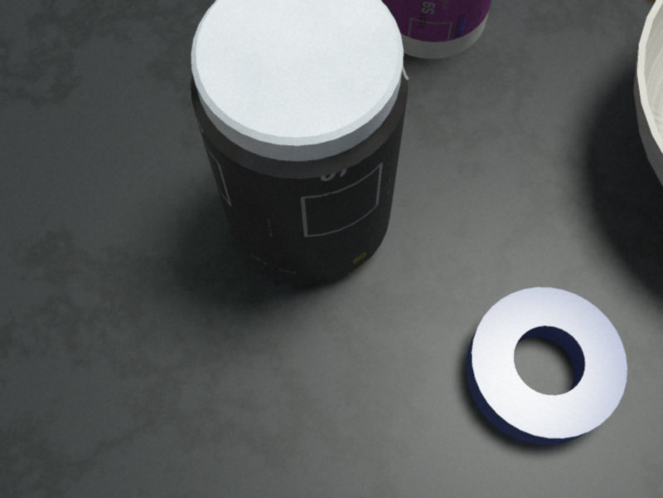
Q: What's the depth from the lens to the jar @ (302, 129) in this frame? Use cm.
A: Approximately 27.5 centimeters.
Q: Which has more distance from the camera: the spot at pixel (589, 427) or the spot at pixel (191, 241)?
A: The spot at pixel (191, 241).
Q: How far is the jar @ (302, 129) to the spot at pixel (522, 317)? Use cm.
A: Approximately 15.5 centimeters.
